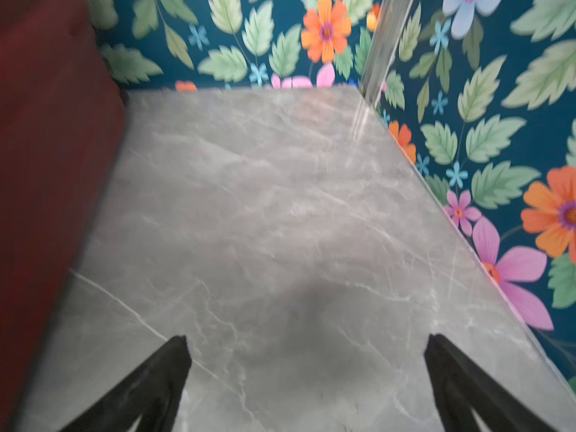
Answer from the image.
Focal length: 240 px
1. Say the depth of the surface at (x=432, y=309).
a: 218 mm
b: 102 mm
a
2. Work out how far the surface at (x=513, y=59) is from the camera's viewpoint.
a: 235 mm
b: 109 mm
a
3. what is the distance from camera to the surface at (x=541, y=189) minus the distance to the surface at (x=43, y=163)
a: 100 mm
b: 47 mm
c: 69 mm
b
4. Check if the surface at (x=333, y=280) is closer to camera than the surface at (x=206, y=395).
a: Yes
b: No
b
